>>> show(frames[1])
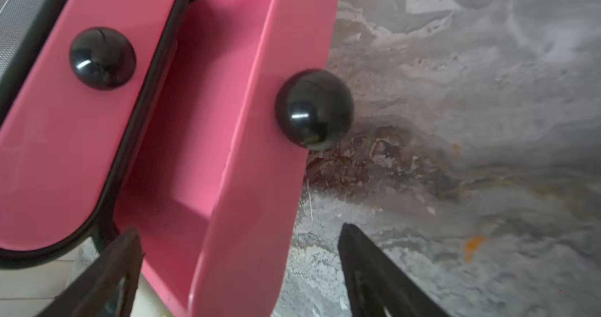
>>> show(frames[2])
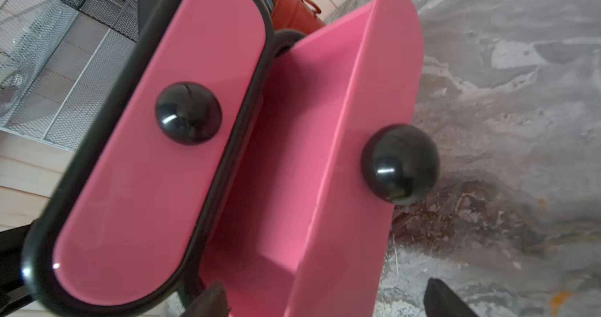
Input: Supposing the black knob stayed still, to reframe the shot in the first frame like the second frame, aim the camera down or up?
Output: Up.
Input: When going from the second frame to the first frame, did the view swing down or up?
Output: Down.
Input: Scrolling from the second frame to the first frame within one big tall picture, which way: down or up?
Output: Down.
